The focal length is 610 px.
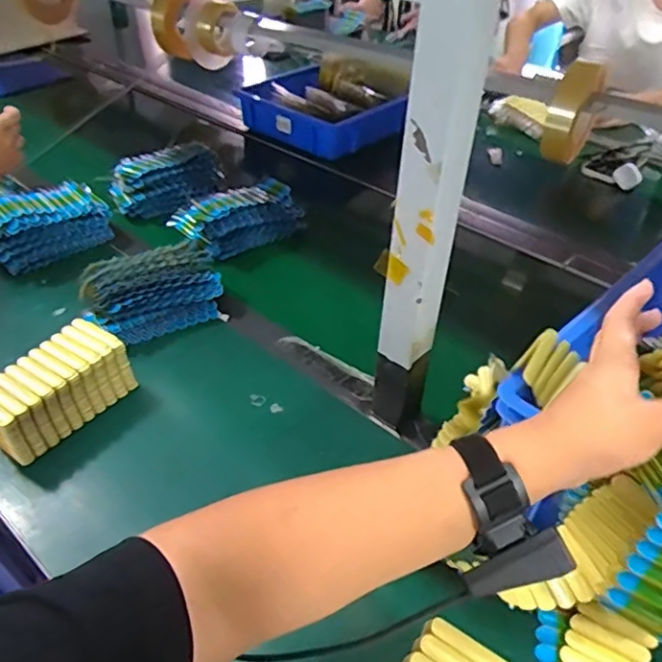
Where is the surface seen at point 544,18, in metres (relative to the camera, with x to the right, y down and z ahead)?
(0.586, -0.857, 1.709)

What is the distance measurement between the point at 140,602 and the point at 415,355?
36.4cm

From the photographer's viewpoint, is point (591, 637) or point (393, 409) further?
point (393, 409)

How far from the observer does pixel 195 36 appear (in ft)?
4.465

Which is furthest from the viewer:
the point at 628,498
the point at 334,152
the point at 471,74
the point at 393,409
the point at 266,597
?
the point at 334,152

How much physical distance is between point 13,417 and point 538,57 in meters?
1.706

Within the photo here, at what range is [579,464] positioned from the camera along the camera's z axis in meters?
0.392

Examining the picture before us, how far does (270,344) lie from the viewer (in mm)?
790

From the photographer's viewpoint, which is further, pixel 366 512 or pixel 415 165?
pixel 415 165

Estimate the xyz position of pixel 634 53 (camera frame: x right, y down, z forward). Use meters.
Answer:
(0.802, -0.733, 1.646)

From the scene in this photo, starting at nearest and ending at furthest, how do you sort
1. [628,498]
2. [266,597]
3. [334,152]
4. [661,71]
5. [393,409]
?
[266,597] → [628,498] → [393,409] → [334,152] → [661,71]

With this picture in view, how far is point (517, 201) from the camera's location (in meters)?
1.559

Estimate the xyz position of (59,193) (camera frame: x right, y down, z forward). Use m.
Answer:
(-0.413, -0.209, 0.920)

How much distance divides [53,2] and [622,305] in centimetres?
175.8

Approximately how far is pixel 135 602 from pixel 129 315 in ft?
1.602

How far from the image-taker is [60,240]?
89.2cm

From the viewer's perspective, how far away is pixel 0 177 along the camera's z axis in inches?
39.53

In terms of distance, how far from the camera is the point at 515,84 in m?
1.512

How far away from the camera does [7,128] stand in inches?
36.95

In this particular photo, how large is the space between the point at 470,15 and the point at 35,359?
1.760 feet

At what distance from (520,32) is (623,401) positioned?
1.475 m

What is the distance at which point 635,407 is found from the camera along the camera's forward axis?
38.3 cm

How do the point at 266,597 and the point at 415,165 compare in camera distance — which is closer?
the point at 266,597
